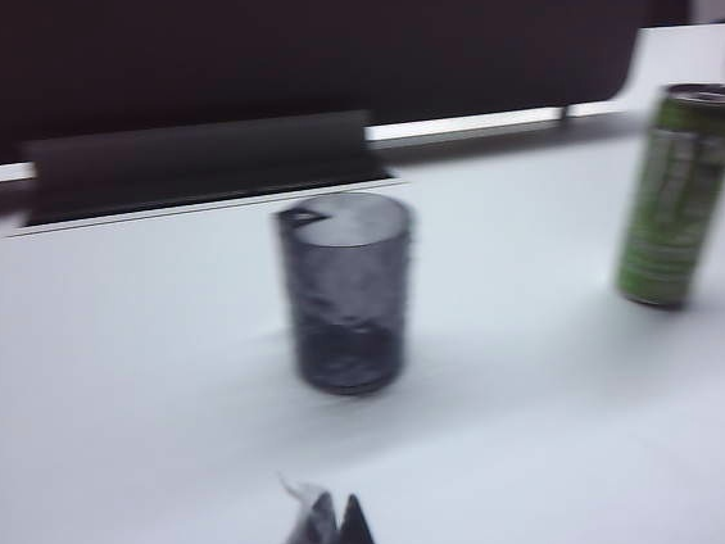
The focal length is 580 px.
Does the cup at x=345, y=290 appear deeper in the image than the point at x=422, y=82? No.
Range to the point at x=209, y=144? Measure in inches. 25.8 in or so.
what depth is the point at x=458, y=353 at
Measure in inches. About 14.7 in from the camera.
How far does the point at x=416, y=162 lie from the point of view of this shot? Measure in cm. Roughly 70.4 cm from the viewpoint.
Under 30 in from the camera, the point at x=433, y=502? Yes.
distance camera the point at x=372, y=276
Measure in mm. That's 306 mm.
